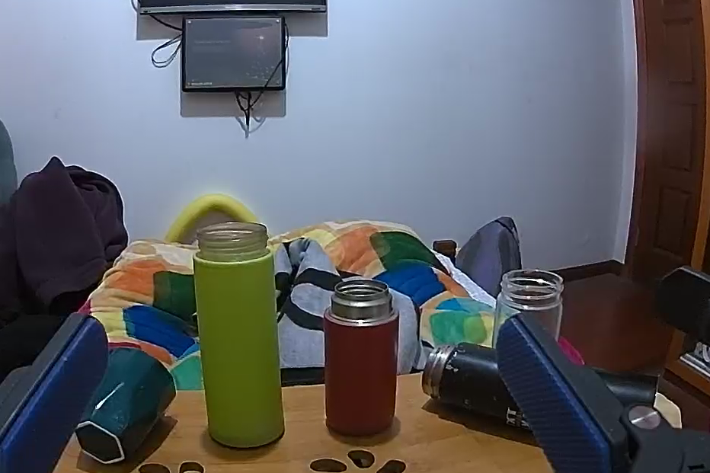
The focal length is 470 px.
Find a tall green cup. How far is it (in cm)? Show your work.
Position in the image: (233, 263)
Edges: (199, 338), (277, 332)
Size in the image = sqrt((277 - 199)**2 + (338 - 332)**2) = 78 px
Physical size ~ 6.0 cm
Depth = focal length * physical size / size in the image = 470 * 6.0 / 78 = 36.2 cm
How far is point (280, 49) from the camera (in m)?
1.79
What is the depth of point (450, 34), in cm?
194.1
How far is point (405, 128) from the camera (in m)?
1.98
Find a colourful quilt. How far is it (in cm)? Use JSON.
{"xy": [144, 305], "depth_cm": 83.8}
